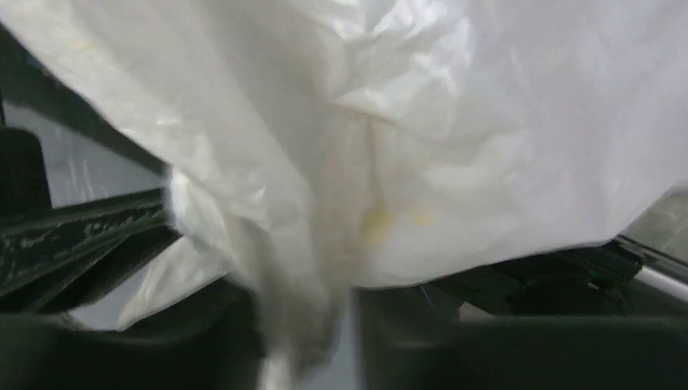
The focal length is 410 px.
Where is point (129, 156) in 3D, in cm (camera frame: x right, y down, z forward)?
(-19.7, -3.6, 36.7)

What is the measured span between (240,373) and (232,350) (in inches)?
0.48

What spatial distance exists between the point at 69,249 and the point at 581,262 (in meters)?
0.25

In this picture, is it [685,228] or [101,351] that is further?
[685,228]

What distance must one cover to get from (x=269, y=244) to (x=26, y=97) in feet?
1.35

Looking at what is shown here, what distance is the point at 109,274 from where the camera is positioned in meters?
0.12

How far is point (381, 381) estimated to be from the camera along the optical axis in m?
0.07

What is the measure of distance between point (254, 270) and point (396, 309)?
41 mm

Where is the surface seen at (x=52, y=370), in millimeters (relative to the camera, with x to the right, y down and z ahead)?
(-26, 16, 35)

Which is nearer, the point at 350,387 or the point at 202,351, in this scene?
the point at 202,351

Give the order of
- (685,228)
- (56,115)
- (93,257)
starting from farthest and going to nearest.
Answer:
1. (56,115)
2. (685,228)
3. (93,257)

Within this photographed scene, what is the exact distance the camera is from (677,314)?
237 mm

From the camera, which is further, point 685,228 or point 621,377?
point 685,228

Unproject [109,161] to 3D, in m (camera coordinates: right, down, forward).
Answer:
(-0.227, -0.033, 0.385)

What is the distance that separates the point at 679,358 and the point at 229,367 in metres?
0.07

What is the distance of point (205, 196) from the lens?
101mm

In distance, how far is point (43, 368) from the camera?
34 millimetres

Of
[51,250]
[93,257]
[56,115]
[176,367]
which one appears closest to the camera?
[176,367]

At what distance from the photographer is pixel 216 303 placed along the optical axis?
8.4 centimetres

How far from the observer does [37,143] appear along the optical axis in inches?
5.18

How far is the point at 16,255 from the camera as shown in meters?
0.09

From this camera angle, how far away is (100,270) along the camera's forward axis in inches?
4.85

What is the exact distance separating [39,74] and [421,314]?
0.42 m
